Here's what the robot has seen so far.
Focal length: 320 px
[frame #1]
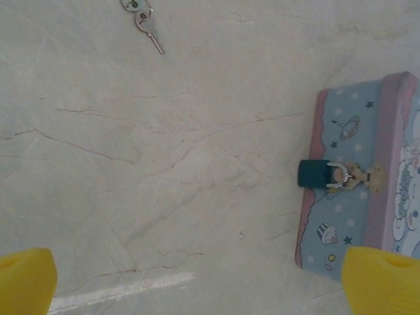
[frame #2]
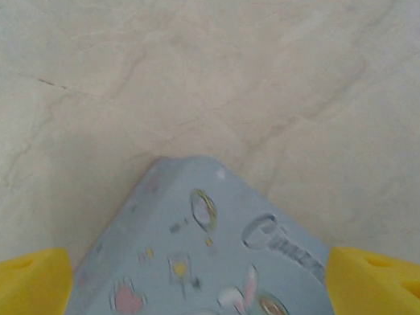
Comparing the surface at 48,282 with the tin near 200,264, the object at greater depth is the tin near 200,264.
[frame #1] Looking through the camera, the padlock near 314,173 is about 27 centimetres away.
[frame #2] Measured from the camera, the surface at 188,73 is 23 centimetres away.
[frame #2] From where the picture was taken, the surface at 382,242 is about 32 centimetres away.
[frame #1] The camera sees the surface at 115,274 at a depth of 19 centimetres.
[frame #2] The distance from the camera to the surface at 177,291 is 16 centimetres.
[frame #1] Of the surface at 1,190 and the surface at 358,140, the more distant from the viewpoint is the surface at 358,140.
